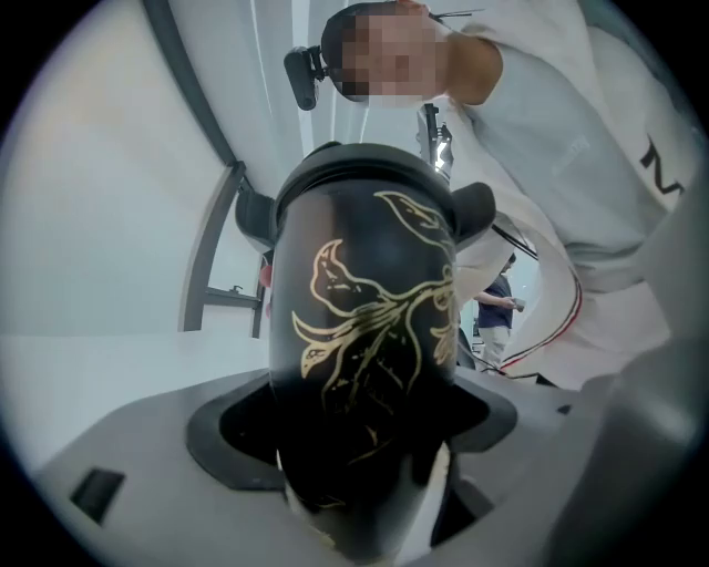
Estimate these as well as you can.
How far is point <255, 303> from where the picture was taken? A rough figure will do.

Its depth is about 153 cm.

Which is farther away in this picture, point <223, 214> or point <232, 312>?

Point <232, 312> is further.

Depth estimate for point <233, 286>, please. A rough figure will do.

Around 116 cm.

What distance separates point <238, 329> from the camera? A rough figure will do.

That's 126 cm.

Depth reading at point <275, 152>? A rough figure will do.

81 cm, roughly.

